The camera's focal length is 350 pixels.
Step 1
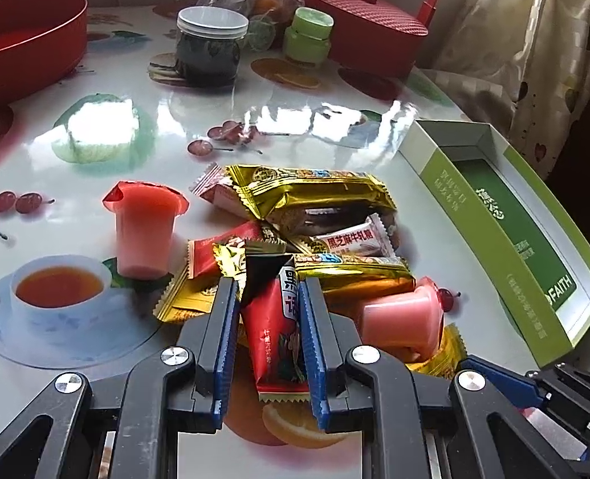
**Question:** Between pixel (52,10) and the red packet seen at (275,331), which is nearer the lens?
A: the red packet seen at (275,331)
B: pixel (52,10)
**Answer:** A

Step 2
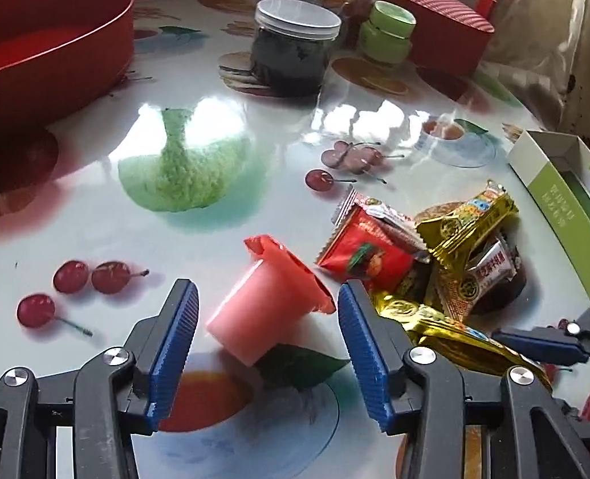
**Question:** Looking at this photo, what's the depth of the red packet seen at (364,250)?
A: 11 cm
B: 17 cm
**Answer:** B

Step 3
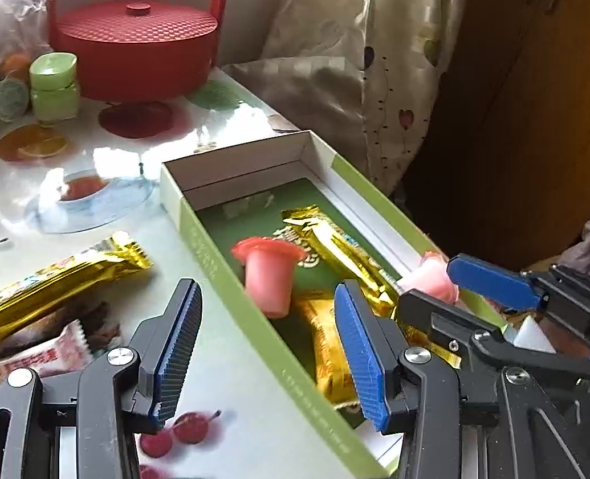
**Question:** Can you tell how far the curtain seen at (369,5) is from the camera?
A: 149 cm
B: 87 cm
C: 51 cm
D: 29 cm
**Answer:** C

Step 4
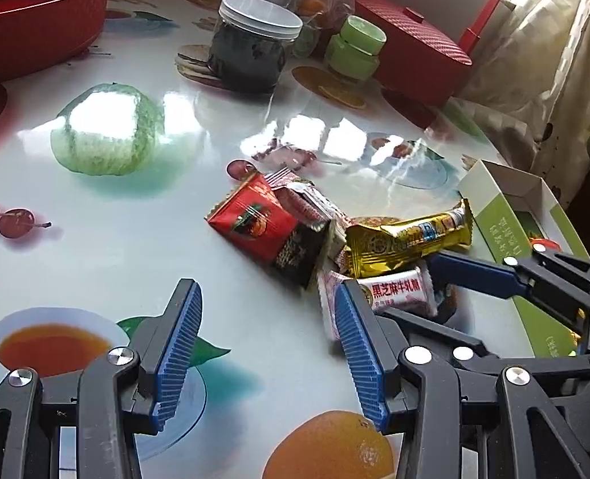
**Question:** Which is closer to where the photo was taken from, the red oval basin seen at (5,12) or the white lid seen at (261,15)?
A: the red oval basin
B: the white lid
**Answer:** A

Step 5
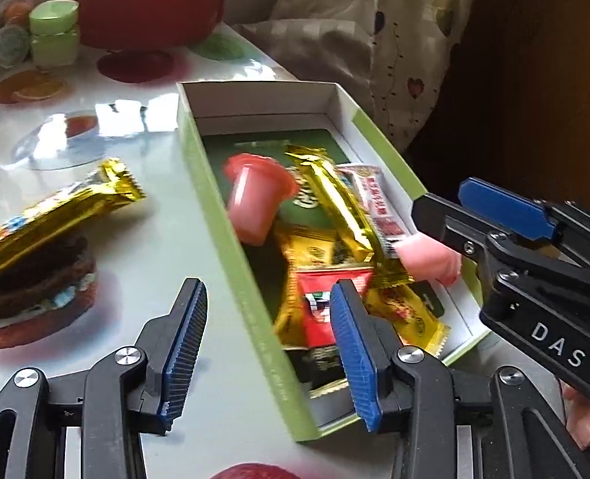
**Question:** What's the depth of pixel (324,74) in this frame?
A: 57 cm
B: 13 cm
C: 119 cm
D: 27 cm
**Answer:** A

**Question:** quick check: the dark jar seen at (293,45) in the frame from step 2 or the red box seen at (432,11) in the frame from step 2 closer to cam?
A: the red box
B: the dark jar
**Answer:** B

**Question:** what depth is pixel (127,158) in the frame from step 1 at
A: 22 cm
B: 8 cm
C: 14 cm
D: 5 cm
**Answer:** A

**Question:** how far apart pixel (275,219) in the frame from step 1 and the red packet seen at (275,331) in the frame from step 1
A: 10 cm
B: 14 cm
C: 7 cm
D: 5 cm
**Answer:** A

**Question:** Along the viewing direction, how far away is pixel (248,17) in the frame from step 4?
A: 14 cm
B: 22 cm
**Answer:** B

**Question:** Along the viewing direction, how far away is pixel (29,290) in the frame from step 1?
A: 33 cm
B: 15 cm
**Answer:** B

